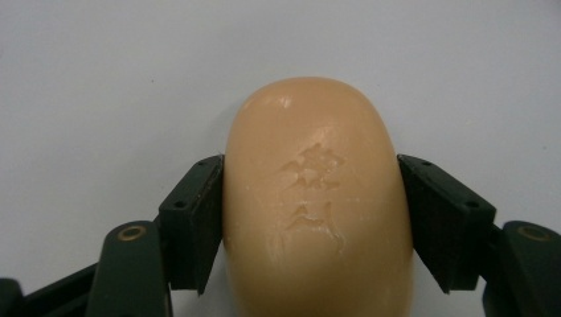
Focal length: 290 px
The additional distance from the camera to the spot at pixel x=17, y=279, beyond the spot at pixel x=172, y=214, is 3.9 centimetres.
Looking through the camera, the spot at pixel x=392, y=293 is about 7.4 centimetres away.
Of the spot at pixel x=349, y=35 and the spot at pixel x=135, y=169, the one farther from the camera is the spot at pixel x=349, y=35.
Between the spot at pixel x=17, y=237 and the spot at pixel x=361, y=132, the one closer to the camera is the spot at pixel x=361, y=132.
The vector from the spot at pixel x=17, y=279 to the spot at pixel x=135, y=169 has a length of 5.6 centimetres.
